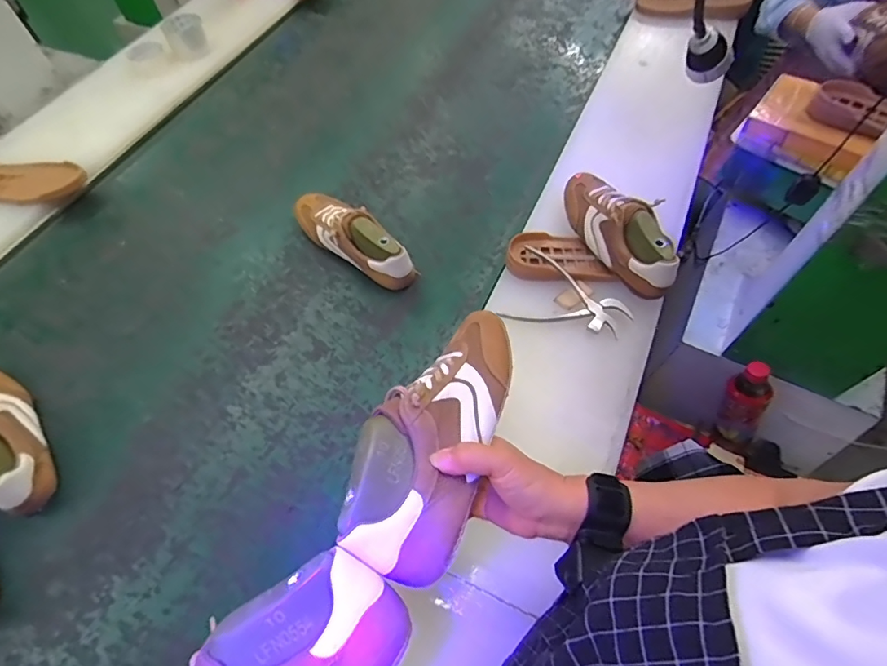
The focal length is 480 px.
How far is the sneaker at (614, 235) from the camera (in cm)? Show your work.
Edges: (570, 178), (676, 277)
Real size across the view ≈ 22.2 cm
Apparent size = sqrt((676 - 570)^2 + (277 - 178)^2) = 145 px
Distance from the camera = focal length * real size / apparent size = 480 * 22.2 / 145 = 73.5 cm
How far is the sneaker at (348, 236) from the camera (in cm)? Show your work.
Edges: (297, 200), (417, 276)
Real size across the view ≈ 24.9 cm
Apparent size = sqrt((417 - 297)^2 + (276 - 200)^2) = 142 px
Distance from the camera = focal length * real size / apparent size = 480 * 24.9 / 142 = 84.2 cm
